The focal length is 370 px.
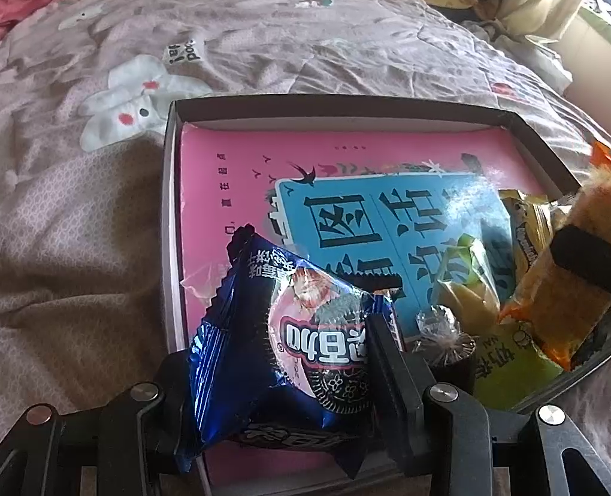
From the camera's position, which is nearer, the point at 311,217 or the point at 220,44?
the point at 311,217

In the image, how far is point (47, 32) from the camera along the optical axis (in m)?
0.36

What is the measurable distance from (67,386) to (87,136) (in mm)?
163

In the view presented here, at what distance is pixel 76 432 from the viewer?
0.213ft

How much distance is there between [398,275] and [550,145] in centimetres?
29.0

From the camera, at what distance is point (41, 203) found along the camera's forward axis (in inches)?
6.10

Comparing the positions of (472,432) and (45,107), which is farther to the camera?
(45,107)

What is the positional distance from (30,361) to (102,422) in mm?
109

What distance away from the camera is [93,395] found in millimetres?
130

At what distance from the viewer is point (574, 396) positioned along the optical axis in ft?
0.52

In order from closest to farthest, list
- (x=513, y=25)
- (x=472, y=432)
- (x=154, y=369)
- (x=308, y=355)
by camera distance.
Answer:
1. (x=472, y=432)
2. (x=308, y=355)
3. (x=154, y=369)
4. (x=513, y=25)

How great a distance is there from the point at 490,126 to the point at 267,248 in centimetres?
28.6

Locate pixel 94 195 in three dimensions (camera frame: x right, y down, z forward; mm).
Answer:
(-113, -27, 174)

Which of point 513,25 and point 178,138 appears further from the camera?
point 513,25

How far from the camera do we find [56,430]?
6.1cm

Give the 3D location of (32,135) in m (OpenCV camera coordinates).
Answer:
(-0.198, -0.078, 0.205)

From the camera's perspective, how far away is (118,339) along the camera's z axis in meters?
0.14

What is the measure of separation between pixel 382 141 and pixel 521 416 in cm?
23.2

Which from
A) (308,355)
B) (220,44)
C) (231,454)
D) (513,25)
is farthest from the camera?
(513,25)

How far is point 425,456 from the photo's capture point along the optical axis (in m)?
0.07

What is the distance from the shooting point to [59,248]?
145mm

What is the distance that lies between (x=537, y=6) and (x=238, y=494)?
6.143ft

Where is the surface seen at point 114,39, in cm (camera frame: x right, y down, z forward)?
(-21.8, -23.4, 33.0)
